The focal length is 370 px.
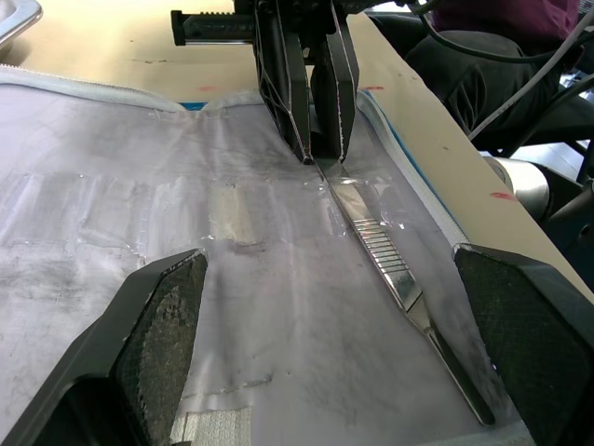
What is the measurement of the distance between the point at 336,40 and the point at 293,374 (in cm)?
12.9

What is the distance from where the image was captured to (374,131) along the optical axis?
164 millimetres

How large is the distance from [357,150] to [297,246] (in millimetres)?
58

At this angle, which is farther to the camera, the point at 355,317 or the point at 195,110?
the point at 195,110

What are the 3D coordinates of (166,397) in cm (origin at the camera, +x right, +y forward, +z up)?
(-2.5, 7.1, -3.4)

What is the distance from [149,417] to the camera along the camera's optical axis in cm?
6.3

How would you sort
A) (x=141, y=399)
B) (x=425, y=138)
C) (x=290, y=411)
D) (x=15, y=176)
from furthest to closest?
1. (x=425, y=138)
2. (x=15, y=176)
3. (x=290, y=411)
4. (x=141, y=399)

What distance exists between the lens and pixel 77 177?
13.3 cm

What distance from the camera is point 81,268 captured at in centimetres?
10.5

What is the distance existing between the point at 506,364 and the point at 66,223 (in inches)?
5.03

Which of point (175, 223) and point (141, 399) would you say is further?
point (175, 223)

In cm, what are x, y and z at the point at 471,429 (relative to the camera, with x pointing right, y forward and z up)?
(3.8, 7.9, -4.5)

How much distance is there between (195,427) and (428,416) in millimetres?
51

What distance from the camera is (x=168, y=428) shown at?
7.5cm

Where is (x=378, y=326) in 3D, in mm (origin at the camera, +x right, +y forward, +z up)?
(21, 96, -27)

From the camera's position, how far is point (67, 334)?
0.090m

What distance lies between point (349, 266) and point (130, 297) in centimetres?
6.3

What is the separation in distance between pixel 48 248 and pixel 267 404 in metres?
0.080

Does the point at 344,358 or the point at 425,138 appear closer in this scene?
the point at 344,358

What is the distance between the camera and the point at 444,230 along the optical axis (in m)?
0.123

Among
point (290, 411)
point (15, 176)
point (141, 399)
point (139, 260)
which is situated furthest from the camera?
point (15, 176)

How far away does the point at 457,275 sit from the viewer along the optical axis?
109 millimetres

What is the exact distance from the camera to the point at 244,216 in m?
0.124
